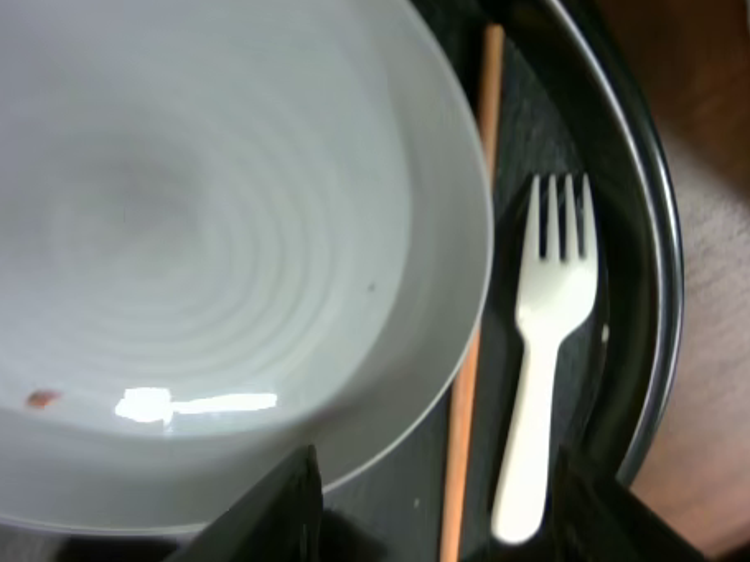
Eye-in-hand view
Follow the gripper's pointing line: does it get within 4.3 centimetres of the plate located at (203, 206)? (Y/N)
N
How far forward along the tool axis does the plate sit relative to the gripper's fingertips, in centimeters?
about 6.9 centimetres
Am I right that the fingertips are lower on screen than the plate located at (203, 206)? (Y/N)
Y
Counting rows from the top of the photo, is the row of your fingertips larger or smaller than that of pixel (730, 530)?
smaller
